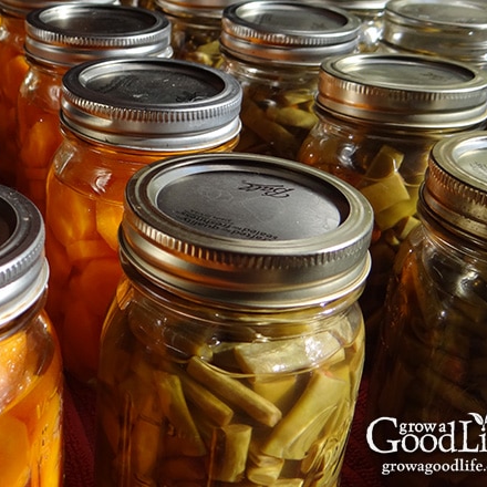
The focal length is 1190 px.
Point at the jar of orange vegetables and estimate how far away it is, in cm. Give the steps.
Position in the image: (102, 168)
Endpoints: (64, 363), (168, 60)
Size in pixels = √((168 - 64)² + (363 - 60)²) = 320 px
Physical size ≈ 12.1 cm
Depth = focal length × physical size / size in pixels = 1190 × 12.1 / 320 = 45.0 cm
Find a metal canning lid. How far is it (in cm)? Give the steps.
Position in the image: (246, 230)
Endpoints: (124, 217), (368, 244)
Size in pixels = √((368 - 124)² + (244 - 217)²) = 245 px
Physical size ≈ 7.5 cm
Depth = focal length × physical size / size in pixels = 1190 × 7.5 / 245 = 36.4 cm
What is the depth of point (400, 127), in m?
0.46
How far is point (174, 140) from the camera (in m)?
0.43
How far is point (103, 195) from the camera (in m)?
0.45
